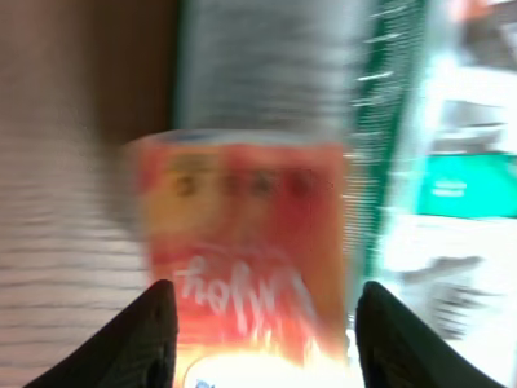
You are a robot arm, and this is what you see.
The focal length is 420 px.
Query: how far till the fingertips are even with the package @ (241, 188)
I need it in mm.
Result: Around 10 millimeters to go.
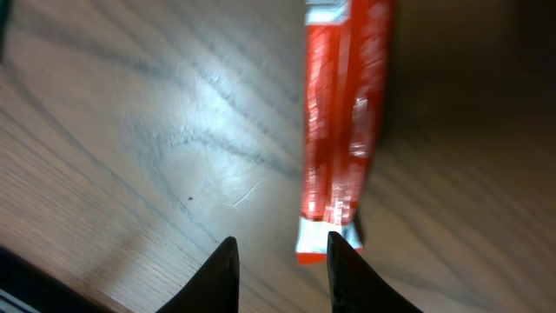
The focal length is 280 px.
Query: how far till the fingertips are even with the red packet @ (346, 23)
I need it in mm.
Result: Around 40 millimeters to go.
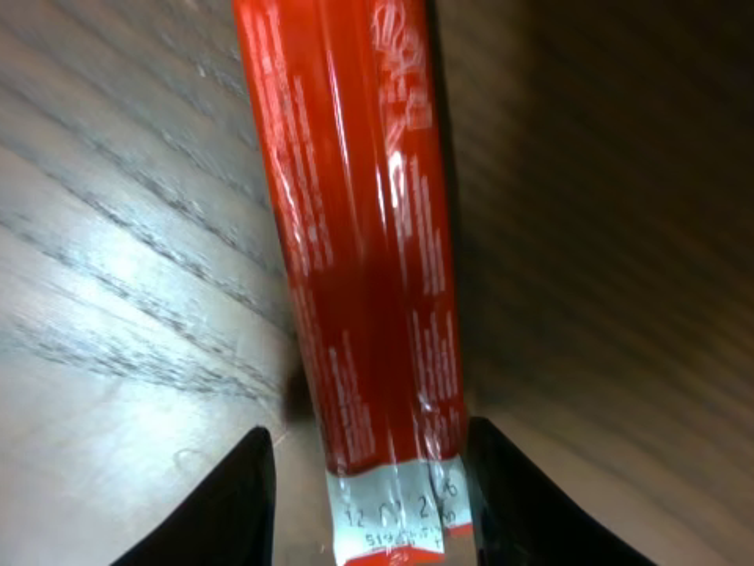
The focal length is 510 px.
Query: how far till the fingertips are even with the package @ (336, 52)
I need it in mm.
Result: Around 14 millimeters to go.
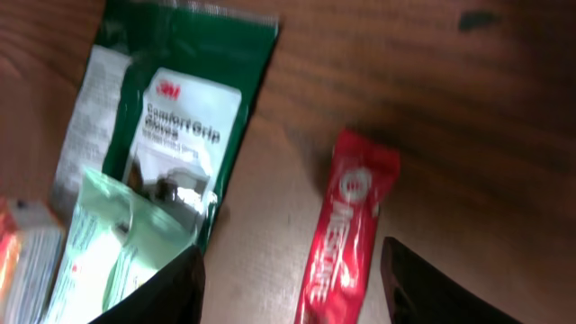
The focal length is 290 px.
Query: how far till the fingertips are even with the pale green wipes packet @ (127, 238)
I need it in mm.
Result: Around 42 millimeters to go.
